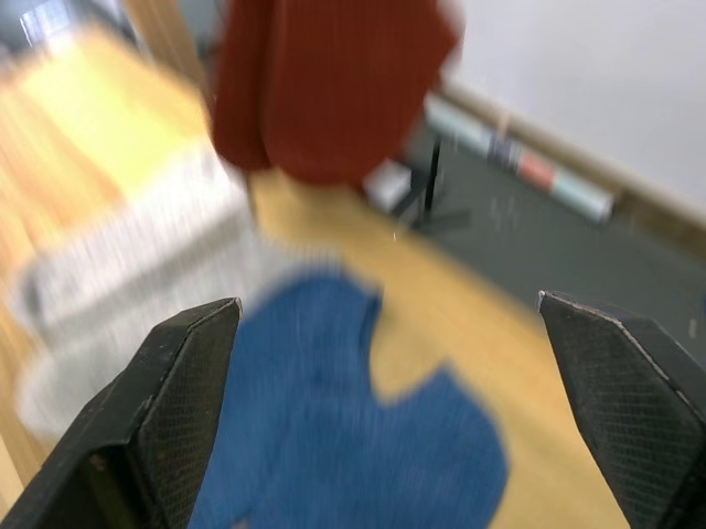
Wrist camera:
**Let me know the depth of pixel 34,218.**
0.316m

**Estimate the real-world distance between pixel 587,341 and pixel 142,94.**
0.415m

**Which of these is closer to the viewer: pixel 383,351 or pixel 587,341?**
pixel 587,341

